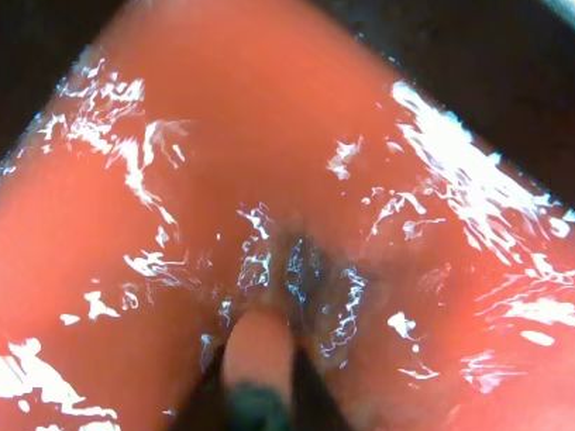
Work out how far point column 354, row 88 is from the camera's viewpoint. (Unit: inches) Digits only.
3.6
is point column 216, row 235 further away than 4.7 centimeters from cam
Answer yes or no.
Yes
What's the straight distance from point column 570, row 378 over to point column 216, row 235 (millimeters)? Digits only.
79
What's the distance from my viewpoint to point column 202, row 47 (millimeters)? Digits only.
89
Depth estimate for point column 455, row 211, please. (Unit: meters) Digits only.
0.093
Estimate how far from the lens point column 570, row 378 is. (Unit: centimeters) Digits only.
9.8
